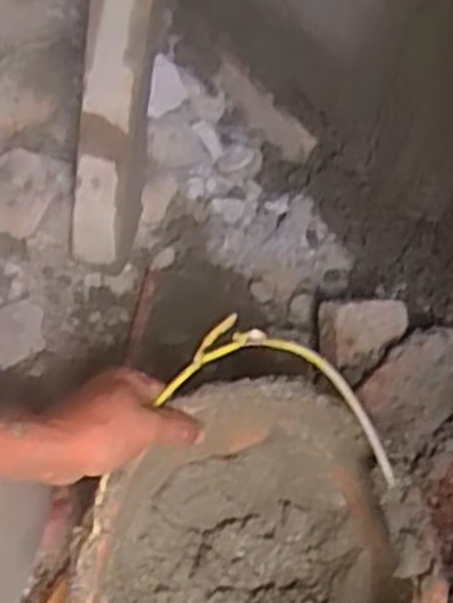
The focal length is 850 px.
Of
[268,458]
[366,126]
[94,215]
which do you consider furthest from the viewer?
[366,126]

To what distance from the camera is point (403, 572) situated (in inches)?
22.57

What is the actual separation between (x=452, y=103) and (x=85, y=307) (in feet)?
1.359

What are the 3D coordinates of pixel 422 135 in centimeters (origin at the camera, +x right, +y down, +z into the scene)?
(19.5, -16.5, 88.2)

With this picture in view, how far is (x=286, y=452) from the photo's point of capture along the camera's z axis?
0.680 meters

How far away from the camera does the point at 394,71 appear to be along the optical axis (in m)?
0.875

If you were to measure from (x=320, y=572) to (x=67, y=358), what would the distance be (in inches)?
13.00

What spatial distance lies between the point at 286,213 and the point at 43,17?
1.155 feet

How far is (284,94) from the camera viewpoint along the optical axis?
0.973 metres

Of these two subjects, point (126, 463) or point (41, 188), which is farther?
point (41, 188)

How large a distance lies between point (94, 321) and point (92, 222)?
0.103 meters

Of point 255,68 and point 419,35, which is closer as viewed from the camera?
point 419,35

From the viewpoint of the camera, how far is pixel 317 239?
924 mm

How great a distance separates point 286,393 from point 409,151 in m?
0.378

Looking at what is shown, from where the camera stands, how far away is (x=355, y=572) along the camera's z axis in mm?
658

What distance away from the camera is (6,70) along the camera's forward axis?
926 mm

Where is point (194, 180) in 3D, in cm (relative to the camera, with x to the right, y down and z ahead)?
(-3.7, -13.2, 95.0)

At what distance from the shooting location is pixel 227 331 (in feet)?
2.077

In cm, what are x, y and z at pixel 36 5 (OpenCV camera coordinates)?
(-21.6, -33.4, 97.8)

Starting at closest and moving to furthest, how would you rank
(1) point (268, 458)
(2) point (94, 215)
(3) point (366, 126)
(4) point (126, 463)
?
(4) point (126, 463) < (1) point (268, 458) < (2) point (94, 215) < (3) point (366, 126)

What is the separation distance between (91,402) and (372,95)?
0.505 m

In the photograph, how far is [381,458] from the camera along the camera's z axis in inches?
23.59
